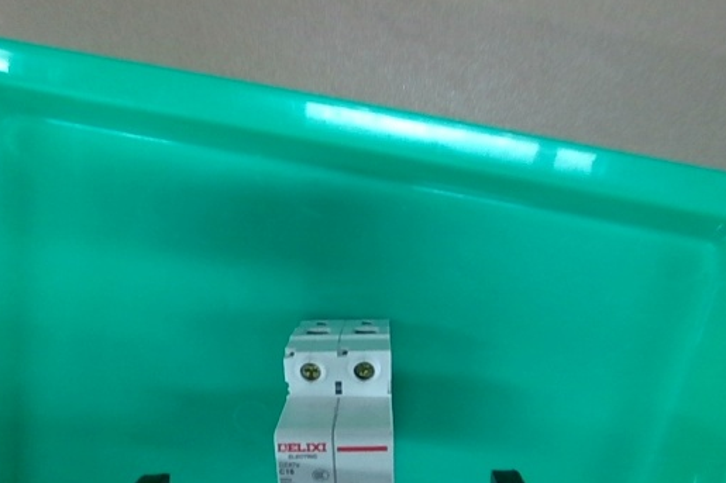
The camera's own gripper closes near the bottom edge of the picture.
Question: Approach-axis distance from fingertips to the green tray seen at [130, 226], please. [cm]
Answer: 6.0 centimeters

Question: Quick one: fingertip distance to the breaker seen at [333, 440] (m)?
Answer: 0.014 meters

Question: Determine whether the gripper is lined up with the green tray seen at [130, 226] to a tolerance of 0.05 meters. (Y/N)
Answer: N

